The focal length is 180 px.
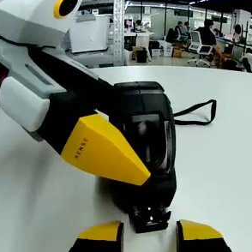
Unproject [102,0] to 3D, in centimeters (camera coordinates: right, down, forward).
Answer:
(-32.7, -145.6, 173.0)

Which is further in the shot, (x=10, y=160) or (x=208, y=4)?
(x=208, y=4)

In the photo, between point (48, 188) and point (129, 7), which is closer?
point (48, 188)

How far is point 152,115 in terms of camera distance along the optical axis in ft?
0.36

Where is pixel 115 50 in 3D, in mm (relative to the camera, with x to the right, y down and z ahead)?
(-72, -437, 996)

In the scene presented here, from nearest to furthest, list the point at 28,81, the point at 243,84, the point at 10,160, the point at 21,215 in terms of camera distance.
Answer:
the point at 28,81 < the point at 21,215 < the point at 10,160 < the point at 243,84

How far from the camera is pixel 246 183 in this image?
5.63 inches

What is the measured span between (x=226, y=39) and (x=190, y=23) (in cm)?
158.2

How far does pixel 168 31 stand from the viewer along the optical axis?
518.3cm

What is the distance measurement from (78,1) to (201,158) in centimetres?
19.6

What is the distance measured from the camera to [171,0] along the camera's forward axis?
15.997ft

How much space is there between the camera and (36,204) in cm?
13.8

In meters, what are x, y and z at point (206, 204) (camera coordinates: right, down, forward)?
(0.066, 0.066, 0.131)

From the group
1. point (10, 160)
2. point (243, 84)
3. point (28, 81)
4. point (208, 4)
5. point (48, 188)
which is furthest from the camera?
point (208, 4)

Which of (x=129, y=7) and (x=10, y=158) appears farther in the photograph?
(x=129, y=7)

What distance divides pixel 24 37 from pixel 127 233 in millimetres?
160

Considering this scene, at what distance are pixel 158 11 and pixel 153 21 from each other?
396 millimetres

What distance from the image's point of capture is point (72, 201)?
5.63 inches

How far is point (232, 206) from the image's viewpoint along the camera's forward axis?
124 mm

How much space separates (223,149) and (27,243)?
0.22 meters

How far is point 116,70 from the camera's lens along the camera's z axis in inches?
20.66

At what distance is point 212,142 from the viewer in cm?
20.5

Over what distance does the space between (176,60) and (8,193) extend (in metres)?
4.51
